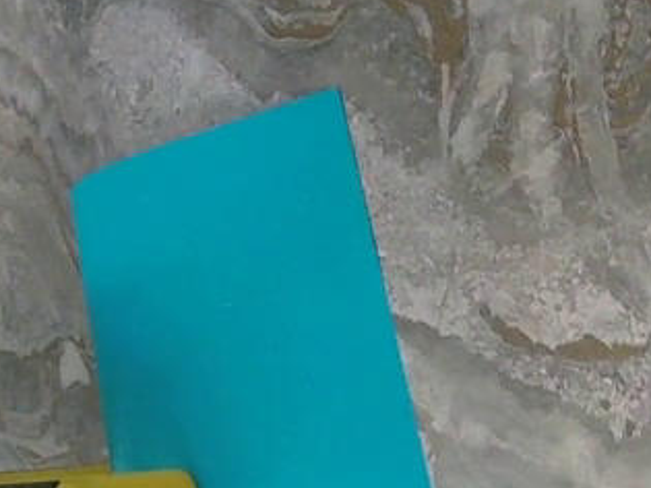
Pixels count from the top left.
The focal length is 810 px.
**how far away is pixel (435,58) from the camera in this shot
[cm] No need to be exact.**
It's roughly 19 cm from the lens.

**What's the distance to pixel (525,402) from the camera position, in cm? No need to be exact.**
About 17 cm.

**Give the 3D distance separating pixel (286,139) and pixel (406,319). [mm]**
Straight line: 63 mm.

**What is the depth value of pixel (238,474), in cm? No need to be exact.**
22 cm.

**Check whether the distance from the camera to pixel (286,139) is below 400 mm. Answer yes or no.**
yes

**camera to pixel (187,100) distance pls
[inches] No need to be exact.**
That's 10 in.

